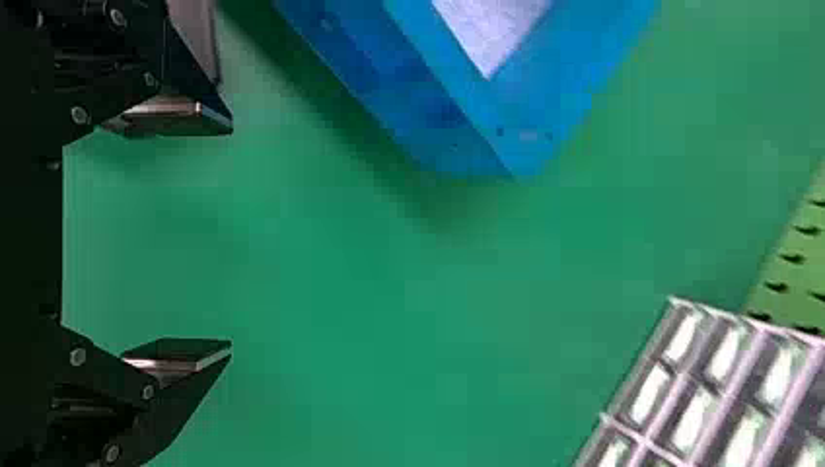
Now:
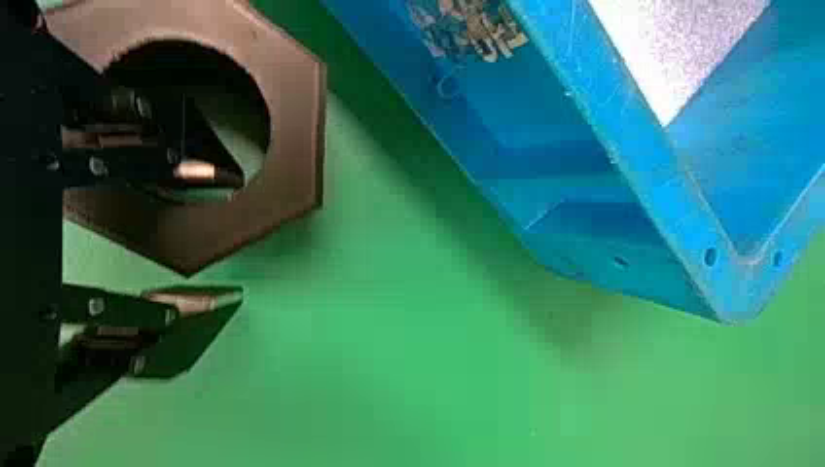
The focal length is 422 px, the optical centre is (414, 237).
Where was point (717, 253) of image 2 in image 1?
[504, 130]
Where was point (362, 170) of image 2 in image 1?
[268, 91]
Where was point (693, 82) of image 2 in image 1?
[525, 22]
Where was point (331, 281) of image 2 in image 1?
[250, 181]
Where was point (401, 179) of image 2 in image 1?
[301, 99]
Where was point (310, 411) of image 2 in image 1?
[242, 285]
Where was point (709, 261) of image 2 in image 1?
[499, 134]
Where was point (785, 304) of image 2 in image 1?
[609, 198]
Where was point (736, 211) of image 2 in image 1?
[531, 108]
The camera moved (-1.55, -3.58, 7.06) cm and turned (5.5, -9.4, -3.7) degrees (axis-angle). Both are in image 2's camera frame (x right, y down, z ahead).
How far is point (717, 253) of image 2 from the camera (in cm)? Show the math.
Match in image 1: (504, 130)
Lens distortion: small
With the camera's turn undone = (504, 130) rotated by (-5.5, 9.4, 3.7) degrees = (583, 176)
Disparity in x = 583 - 717 = -134 px
Pixels from centre = 583 - 414 = 169 px
Depth = (focal length * move right - pixels from centre * move ahead) / disparity = (422 * (-1.55) - 169 * 7.06) / (-134) = (-654.1 - 1193.14) / (-134) = -1847.24 / (-134) = 13.8 cm
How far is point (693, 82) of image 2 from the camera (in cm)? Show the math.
Match in image 1: (525, 22)
Lens distortion: small
With the camera's turn undone = (525, 22) rotated by (-5.5, 9.4, 3.7) degrees = (609, 70)
Disparity in x = 609 - 693 = -84 px
Pixels from centre = 609 - 414 = 195 px
Depth = (focal length * move right - pixels from centre * move ahead) / disparity = (422 * (-1.55) - 195 * 7.06) / (-84) = (-654.1 - 1376.7) / (-84) = -2030.8 / (-84) = 24.2 cm
